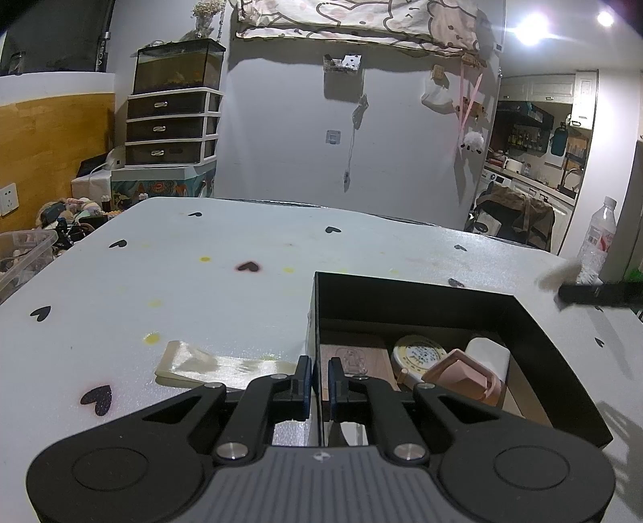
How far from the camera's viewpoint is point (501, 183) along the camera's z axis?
7.796 feet

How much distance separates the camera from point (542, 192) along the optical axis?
1.831 m

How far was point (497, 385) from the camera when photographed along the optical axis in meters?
0.177

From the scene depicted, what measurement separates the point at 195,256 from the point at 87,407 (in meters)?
0.253

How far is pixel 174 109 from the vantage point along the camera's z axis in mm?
804

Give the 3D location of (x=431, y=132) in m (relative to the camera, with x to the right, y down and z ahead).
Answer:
(0.453, -0.660, 1.041)

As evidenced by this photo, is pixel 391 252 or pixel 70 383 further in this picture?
pixel 391 252

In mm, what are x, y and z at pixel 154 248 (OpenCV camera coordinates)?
(-237, -64, 377)

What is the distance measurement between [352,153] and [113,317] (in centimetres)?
109.7

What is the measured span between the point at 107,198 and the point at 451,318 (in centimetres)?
109.9

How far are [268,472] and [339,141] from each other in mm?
1221

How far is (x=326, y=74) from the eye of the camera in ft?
3.054

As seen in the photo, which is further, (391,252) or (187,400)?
(391,252)

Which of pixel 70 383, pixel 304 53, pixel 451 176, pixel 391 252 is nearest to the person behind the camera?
pixel 70 383

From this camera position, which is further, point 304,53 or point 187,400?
point 304,53

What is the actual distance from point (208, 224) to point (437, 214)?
41.59 inches

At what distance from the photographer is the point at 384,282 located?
0.790 feet

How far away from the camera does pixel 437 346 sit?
0.826 ft

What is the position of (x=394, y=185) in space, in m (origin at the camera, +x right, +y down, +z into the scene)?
(0.305, -0.450, 1.173)

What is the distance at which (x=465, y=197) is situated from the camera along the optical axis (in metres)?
1.178

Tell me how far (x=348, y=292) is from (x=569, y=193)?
2334 mm

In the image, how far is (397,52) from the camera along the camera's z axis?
861 millimetres

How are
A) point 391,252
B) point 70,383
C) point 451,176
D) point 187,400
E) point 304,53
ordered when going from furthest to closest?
point 451,176 > point 304,53 > point 391,252 > point 70,383 > point 187,400
